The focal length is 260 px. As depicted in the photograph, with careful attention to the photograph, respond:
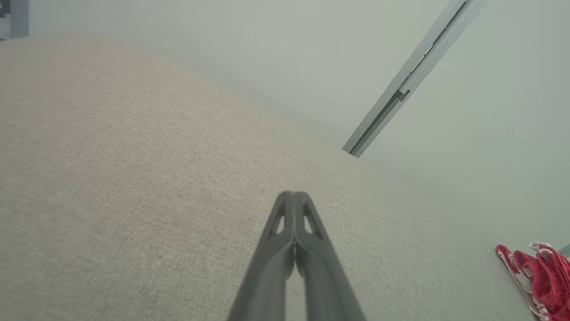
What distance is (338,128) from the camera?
0.766 m

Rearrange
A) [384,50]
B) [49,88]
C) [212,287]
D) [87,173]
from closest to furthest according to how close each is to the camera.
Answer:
[212,287] → [87,173] → [49,88] → [384,50]

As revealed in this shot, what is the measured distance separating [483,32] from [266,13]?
0.530 metres

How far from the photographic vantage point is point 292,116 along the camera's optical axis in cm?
75.2

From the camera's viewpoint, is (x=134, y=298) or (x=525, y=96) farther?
(x=525, y=96)

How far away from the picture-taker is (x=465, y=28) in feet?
2.024

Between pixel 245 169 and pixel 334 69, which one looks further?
pixel 334 69

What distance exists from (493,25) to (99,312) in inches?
34.13

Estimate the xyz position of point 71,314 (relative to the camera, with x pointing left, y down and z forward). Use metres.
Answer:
(0.112, 0.081, 0.138)

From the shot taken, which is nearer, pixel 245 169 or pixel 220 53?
pixel 245 169

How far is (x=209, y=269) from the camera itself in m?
0.190

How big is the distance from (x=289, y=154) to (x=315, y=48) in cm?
40.3

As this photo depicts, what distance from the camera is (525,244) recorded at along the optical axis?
924 mm

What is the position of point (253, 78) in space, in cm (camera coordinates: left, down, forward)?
(8.5, -21.6, 71.0)

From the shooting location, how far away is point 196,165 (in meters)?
0.263

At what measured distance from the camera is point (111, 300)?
0.496 feet

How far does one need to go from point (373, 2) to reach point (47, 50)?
605 millimetres

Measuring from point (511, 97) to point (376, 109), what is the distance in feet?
1.214

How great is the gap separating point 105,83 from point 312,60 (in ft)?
1.597

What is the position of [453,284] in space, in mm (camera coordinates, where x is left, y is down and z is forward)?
(-209, 154, 317)

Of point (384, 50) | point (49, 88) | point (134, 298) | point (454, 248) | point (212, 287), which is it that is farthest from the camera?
point (384, 50)

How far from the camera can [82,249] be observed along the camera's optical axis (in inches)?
6.44

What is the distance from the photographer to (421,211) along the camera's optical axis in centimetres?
44.0
